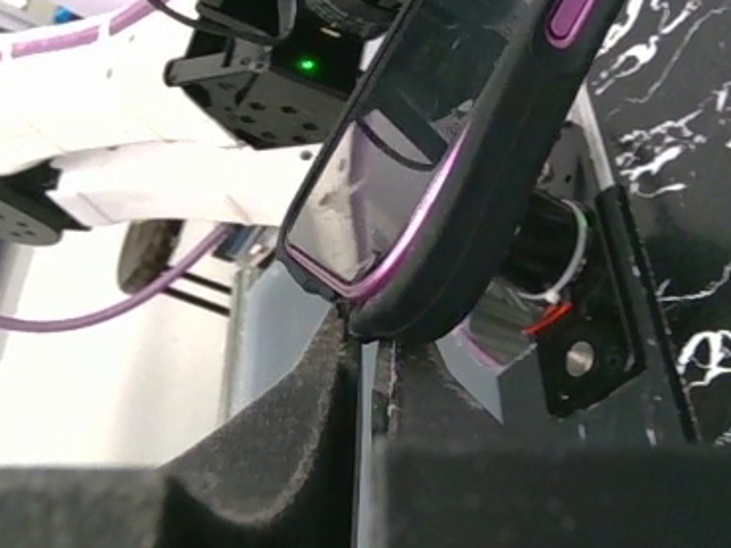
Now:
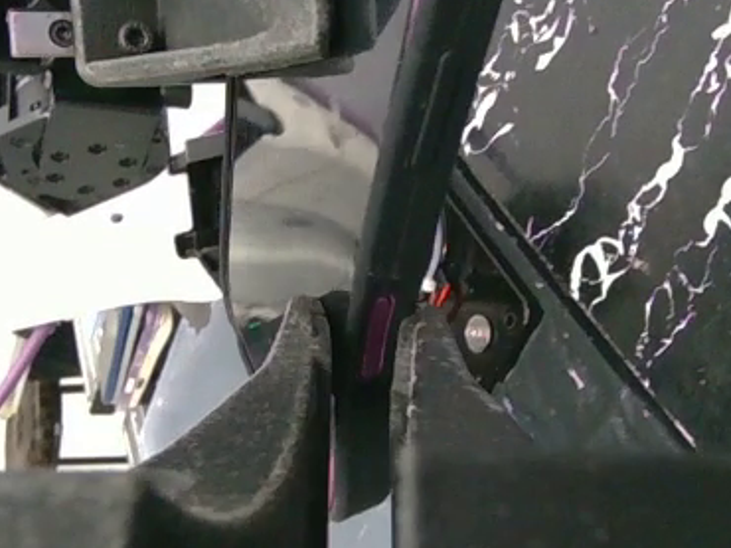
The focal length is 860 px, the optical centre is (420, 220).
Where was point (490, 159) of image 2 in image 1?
[652, 205]
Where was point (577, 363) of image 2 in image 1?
[658, 427]
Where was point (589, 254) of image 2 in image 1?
[708, 339]
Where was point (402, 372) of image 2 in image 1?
on the gripper
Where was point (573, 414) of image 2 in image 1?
hidden
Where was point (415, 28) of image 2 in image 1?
moved
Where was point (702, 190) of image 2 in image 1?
out of view
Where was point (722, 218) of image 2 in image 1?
out of view
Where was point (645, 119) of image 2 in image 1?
out of view
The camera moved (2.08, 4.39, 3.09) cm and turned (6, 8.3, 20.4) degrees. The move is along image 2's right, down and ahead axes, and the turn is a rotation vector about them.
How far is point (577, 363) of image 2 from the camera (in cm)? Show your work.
Same point in image 1: (658, 427)
Lens distortion: small
Corrected for the turn = (658, 427) rotated by (-6, -8.3, -20.4) degrees = (607, 440)
Parallax in y = 440 − 363 = 77 px
Pixels from centre = 440 − 220 = 220 px
Depth = (focal length × move down − pixels from centre × move ahead) / parallax = (860 × 4.39 − 220 × 3.09) / 77 = (3775.4 − 679.8) / 77 = 3095.6 / 77 = 40.2 cm
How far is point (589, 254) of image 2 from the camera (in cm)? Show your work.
Same point in image 1: (708, 339)
Lens distortion: small
Corrected for the turn = (708, 339) rotated by (-6, -8.3, -20.4) degrees = (618, 340)
Parallax in y = 340 − 254 = 86 px
Pixels from centre = 340 − 220 = 120 px
Depth = (focal length × move down − pixels from centre × move ahead) / parallax = (860 × 4.39 − 120 × 3.09) / 86 = (3775.4 − 370.8) / 86 = 3404.6 / 86 = 39.6 cm
